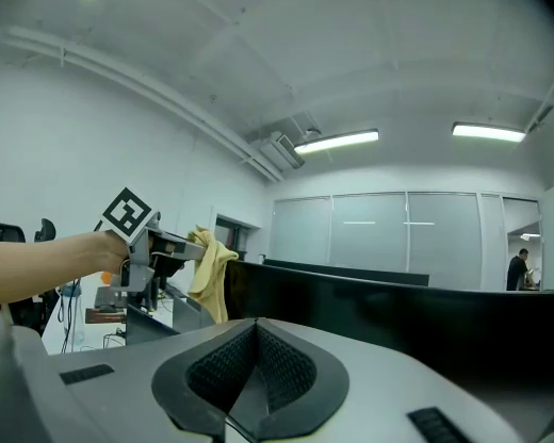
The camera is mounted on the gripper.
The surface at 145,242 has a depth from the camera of 0.2 m.
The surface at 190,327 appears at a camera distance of 0.5 m.
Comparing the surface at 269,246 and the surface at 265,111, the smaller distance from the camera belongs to the surface at 265,111.
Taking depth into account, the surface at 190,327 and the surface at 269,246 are 2.7 m apart.
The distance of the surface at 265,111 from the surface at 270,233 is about 2.2 m.
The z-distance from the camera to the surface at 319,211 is 2.8 m.
